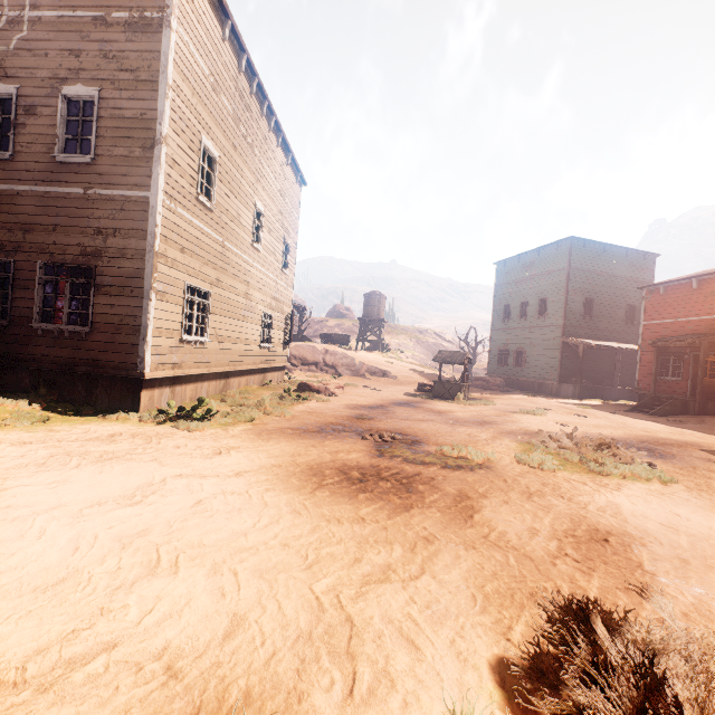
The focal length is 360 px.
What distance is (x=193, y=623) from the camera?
2.31 m

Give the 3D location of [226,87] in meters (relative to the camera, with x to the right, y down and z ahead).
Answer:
(-3.92, -8.05, 10.67)

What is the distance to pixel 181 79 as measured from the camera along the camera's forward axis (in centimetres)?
855

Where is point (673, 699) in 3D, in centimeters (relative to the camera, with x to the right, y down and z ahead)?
(152, 164, 172)

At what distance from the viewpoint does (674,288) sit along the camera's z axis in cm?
1936

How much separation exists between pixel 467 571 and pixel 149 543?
9.27 ft

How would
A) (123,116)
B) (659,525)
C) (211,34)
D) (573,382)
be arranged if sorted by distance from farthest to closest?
(573,382) → (211,34) → (123,116) → (659,525)

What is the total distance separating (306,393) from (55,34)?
38.7ft

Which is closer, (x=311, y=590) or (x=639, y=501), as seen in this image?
(x=311, y=590)

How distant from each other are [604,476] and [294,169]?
18.4 metres

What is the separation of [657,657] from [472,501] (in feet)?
9.24

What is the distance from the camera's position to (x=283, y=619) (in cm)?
240

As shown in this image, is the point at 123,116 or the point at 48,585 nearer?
the point at 48,585

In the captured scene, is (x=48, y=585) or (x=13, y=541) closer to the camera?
(x=48, y=585)

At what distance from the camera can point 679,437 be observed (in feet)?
36.0

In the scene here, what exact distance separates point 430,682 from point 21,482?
490cm

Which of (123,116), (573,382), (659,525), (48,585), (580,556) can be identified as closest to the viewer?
(48,585)

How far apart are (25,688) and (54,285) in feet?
29.6

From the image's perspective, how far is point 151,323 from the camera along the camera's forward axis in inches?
320

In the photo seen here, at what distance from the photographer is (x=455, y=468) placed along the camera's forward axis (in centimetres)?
610

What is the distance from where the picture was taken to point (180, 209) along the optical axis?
29.2ft

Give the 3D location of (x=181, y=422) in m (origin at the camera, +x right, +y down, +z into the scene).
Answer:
(-3.65, 1.35, 7.41)

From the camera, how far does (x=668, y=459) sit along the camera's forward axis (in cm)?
786
